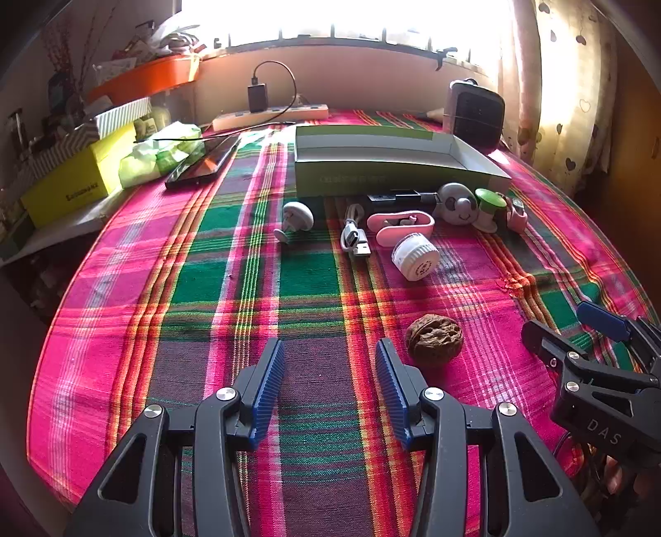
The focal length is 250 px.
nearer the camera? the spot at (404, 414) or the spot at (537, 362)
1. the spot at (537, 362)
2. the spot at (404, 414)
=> 2
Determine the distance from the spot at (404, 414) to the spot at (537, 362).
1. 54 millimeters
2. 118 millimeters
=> 2
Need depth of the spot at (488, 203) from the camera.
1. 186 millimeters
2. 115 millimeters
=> 1
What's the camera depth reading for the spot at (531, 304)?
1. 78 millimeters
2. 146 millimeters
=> 2
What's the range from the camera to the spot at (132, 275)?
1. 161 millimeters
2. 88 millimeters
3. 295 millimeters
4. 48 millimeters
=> 1
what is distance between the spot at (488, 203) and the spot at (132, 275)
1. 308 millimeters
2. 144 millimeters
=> 1
